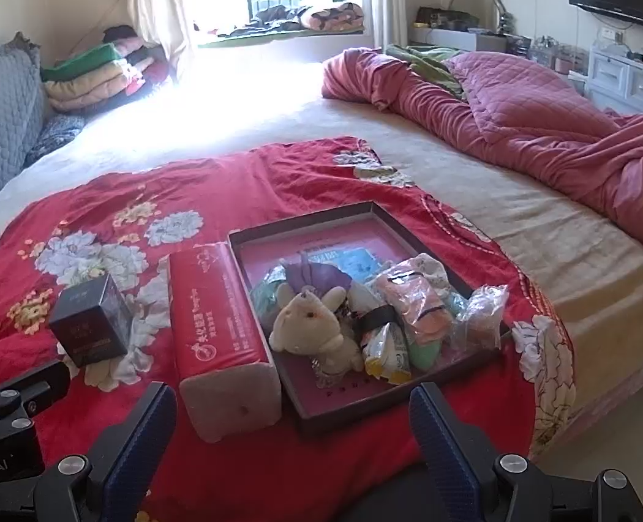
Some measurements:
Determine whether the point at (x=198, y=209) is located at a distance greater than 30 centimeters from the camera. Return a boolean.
true
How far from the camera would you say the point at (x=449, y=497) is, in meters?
0.082
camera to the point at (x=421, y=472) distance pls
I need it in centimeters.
25.6
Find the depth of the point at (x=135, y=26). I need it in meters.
2.106
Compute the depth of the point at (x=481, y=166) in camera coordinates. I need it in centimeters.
76.6
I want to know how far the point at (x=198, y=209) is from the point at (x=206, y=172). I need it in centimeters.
16.0
